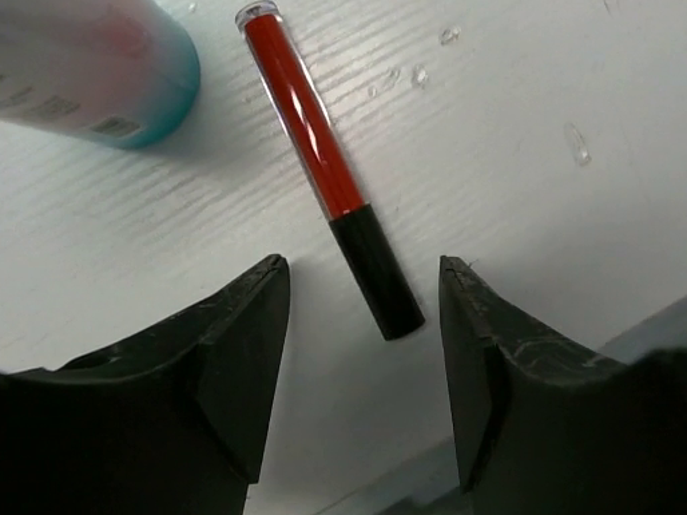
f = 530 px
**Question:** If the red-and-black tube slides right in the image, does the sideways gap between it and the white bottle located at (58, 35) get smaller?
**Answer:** no

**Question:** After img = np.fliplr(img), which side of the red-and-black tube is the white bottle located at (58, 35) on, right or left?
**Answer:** right

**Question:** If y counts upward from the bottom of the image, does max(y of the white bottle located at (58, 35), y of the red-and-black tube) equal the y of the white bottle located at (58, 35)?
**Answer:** yes

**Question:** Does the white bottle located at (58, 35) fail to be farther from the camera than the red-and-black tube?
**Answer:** yes

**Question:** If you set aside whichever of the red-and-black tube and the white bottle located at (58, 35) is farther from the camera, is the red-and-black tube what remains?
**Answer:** no

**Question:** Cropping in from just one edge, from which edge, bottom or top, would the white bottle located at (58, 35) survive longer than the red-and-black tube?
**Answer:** bottom

